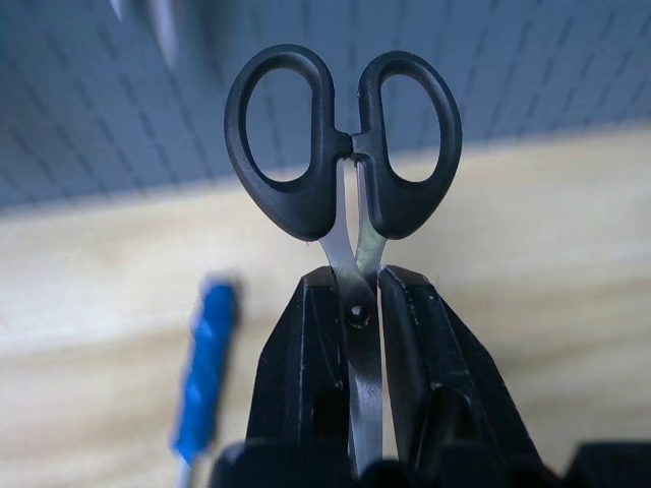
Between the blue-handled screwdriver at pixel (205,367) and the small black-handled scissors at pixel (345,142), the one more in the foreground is the small black-handled scissors.
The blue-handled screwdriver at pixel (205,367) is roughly 1.9cm across.
